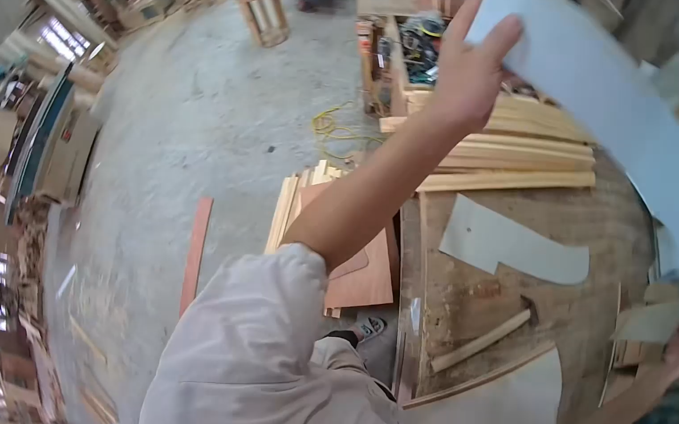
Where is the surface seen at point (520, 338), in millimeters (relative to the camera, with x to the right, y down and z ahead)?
(501, 345, 574)

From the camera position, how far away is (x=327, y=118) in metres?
1.579

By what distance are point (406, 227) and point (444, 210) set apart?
43.0cm

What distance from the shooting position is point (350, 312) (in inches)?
49.74

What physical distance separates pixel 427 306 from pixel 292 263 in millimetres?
492

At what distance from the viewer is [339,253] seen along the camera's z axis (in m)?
0.310

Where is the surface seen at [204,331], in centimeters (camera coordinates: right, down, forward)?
(-10.3, 9.3, 17.9)

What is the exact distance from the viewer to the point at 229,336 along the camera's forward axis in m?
0.181

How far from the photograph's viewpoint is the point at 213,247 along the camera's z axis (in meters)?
1.461

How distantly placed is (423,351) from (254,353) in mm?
560

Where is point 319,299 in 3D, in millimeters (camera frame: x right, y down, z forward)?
(-19, 87, 265)

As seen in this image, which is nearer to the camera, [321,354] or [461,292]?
[321,354]

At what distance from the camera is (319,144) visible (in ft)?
5.201

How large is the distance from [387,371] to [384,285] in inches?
20.61

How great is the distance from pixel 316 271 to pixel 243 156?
57.61 inches

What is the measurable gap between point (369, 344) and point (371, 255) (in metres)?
0.469

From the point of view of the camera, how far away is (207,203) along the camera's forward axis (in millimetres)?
1506

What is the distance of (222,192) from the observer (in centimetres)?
153.9

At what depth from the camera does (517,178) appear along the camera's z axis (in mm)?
630
